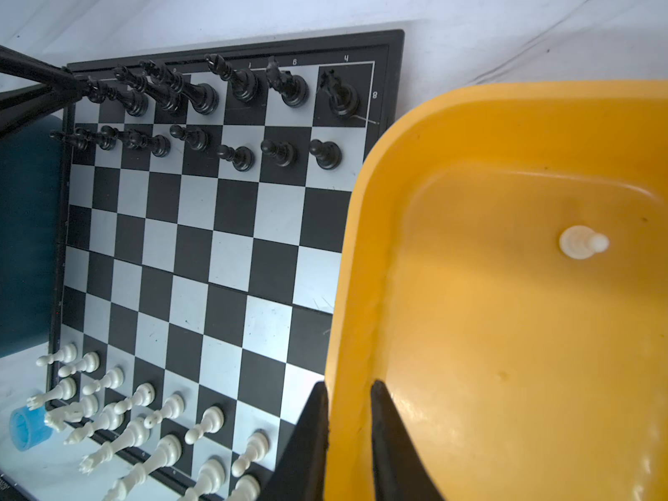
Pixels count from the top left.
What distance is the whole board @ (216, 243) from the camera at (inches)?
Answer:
8.2 inches.
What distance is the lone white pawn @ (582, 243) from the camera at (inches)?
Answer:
5.2 inches.
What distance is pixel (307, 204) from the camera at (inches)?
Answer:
7.0 inches.
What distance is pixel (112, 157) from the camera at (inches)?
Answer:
9.7 inches.
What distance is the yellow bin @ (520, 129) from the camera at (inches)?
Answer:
4.4 inches.
